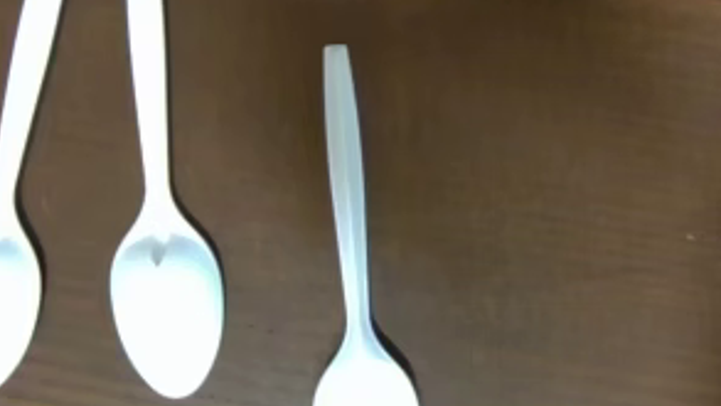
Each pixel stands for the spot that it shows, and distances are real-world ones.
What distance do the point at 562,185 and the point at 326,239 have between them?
0.09 m

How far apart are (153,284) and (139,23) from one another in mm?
90

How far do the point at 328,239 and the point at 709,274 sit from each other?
14.1cm

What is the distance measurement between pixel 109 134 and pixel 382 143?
0.308 feet

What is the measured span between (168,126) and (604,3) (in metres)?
0.16

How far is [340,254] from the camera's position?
11.26 inches

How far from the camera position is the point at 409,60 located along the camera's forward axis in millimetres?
292

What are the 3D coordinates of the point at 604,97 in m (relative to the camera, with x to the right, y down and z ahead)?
(0.090, -0.039, 0.290)

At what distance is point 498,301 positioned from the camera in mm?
284

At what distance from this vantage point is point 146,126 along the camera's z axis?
11.46 inches

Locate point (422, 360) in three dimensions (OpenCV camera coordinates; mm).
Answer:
(22, 56, 282)

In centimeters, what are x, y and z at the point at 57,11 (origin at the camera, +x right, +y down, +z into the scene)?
(-10.2, -6.4, 29.5)

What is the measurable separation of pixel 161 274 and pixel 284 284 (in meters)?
0.04

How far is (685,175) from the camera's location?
0.941 ft

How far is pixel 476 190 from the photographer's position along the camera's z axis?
288mm

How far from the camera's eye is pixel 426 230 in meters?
0.29

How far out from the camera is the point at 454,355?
0.28 metres

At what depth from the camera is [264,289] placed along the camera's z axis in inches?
11.25
